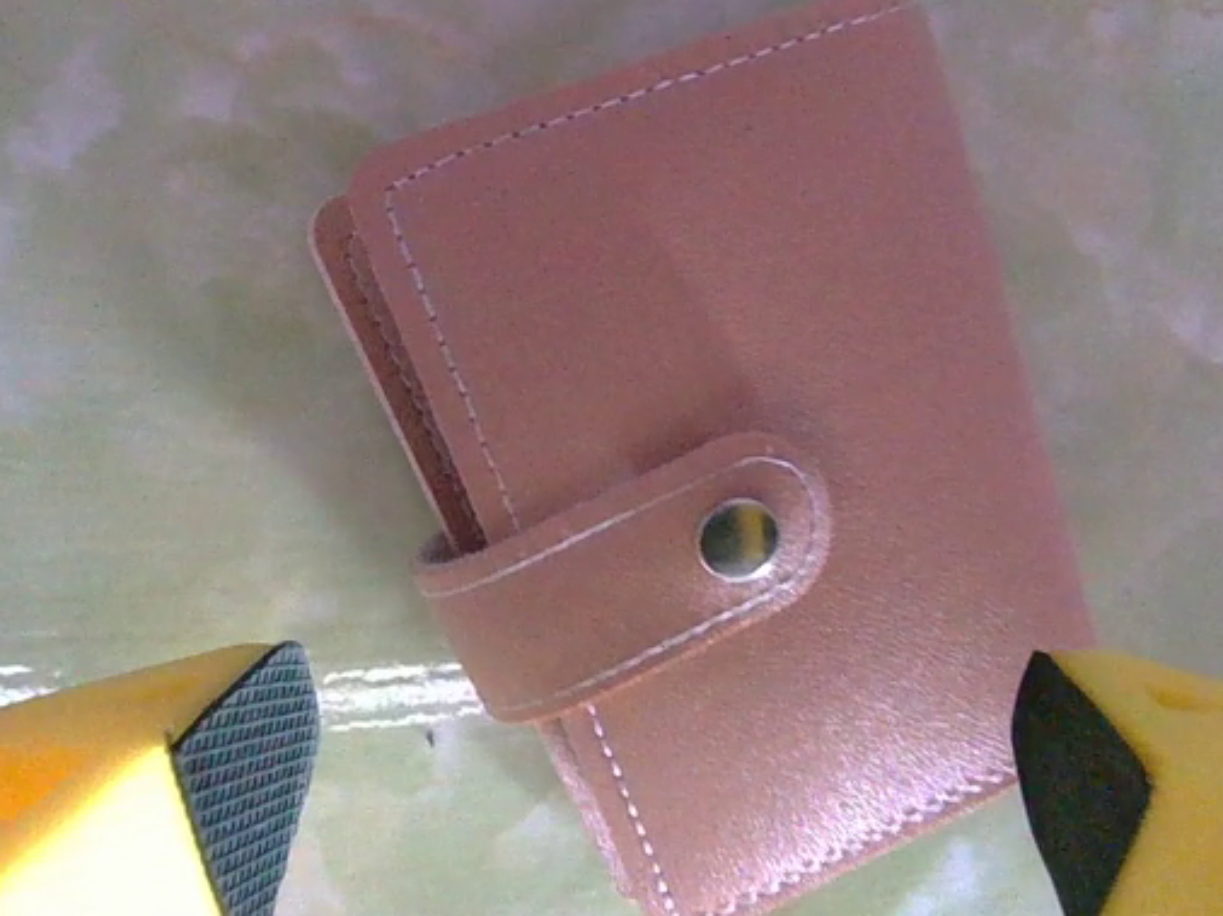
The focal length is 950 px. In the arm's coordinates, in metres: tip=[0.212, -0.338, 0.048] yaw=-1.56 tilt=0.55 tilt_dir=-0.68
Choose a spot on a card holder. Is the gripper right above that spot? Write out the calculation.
Card holder: pixel (704, 462)
Spot straight below the gripper: (630, 598)
Gap right in the picture ≈ 0.008 m
Gap up in the picture ≈ 0.016 m
Picture right, in the arm's axes = (cos(yaw), sin(yaw)) = (cos(-1.56), sin(-1.56)) = (0.011, -1.000)
Picture up, in the arm's axes = (-sin(yaw), cos(yaw)) = (1.000, 0.011)
Move = gap right · picture right + gap up · picture up = 0.008 · (0.011, -1.000) + 0.016 · (1.000, 0.011) = (0.016, -0.008) m
Target = tip + move = (0.212, -0.338) + (0.016, -0.008) = (0.228, -0.346) m
Distance to move = √(0.016² + (-0.008)²) = 0.018 m
Lined up (within 0.02 m)? 0.018 < 0.02, so yes
